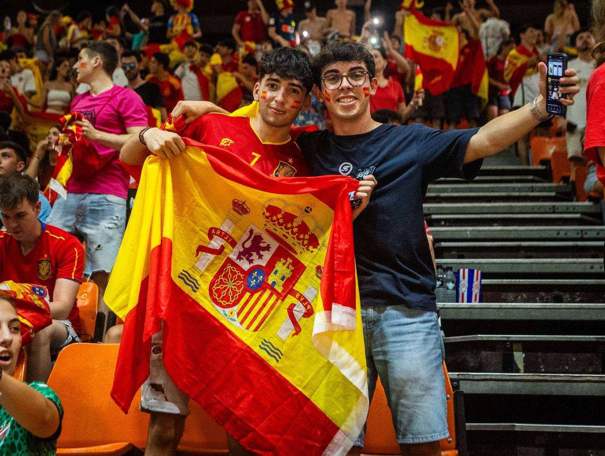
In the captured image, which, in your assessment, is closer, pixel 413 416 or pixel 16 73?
pixel 413 416

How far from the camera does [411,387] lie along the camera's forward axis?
219 centimetres

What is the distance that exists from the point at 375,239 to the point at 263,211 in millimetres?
461

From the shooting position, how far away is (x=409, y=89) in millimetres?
8234

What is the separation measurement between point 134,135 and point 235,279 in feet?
2.43

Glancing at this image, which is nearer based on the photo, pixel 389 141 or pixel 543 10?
pixel 389 141

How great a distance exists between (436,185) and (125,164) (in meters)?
4.49

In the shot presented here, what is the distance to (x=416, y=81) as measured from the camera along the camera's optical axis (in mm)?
7027

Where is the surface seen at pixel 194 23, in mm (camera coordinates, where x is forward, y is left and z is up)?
(10500, 1768, 3358)

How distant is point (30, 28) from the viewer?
11.2 metres

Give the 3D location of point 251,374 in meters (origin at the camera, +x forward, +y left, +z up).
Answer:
(2.39, 0.19, -0.54)

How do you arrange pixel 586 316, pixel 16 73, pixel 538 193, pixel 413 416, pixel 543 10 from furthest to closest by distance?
pixel 543 10, pixel 16 73, pixel 538 193, pixel 586 316, pixel 413 416

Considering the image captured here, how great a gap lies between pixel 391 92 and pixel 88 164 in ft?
13.1

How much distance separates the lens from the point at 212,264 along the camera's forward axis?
99.1 inches

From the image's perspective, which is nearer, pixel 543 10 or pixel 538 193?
pixel 538 193

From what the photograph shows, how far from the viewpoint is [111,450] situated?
110 inches

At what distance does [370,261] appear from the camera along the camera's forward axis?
2.32 metres

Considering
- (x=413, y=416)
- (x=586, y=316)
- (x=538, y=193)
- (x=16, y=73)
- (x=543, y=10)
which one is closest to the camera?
(x=413, y=416)

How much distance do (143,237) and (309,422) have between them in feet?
3.06

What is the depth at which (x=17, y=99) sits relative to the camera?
8.06m

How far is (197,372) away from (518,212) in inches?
164

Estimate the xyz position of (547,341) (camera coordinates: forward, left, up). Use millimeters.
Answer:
(3621, -1390, -640)

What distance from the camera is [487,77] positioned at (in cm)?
796
